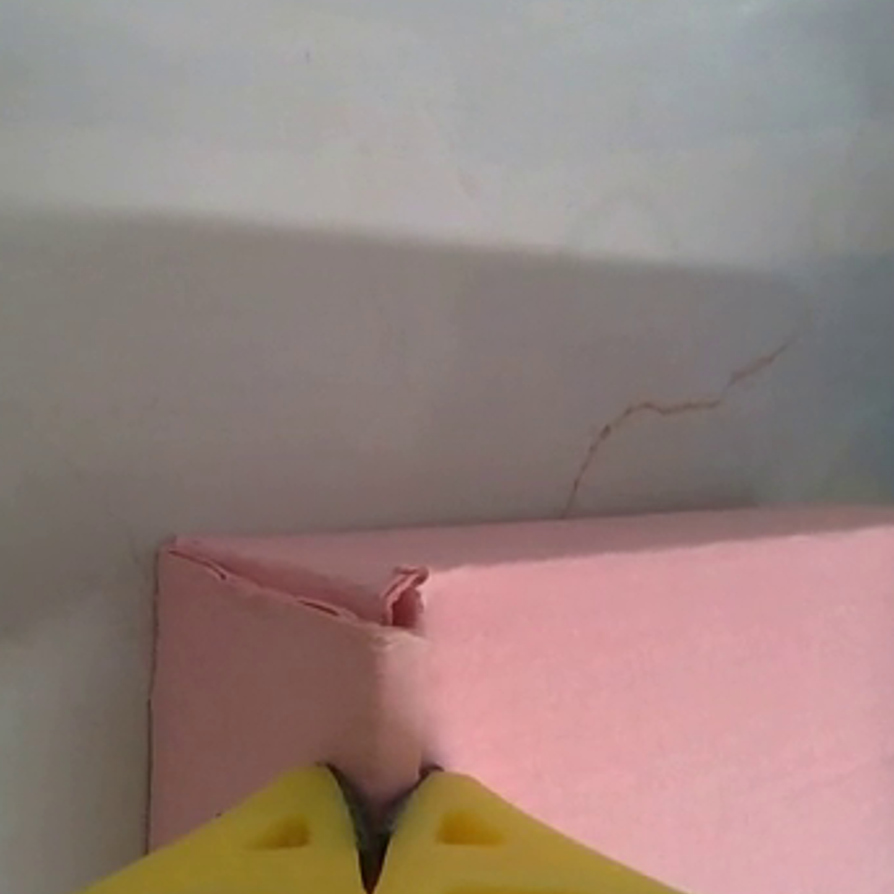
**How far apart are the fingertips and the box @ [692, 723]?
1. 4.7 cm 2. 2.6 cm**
1. 4.7 cm

